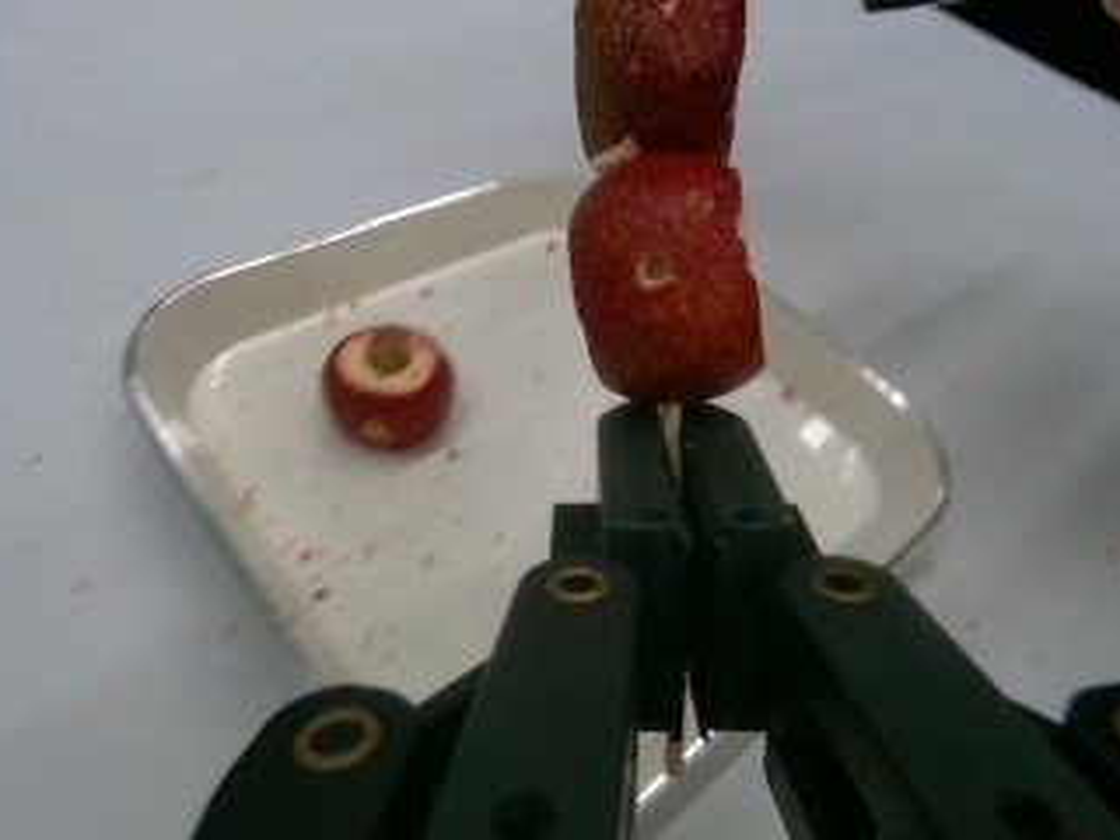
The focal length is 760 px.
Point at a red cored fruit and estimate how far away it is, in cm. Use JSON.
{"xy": [656, 250], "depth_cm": 8.5}
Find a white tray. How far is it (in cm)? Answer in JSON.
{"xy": [383, 540], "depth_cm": 16.1}
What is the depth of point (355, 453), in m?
0.174
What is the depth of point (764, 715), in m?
0.076
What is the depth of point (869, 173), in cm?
30.7
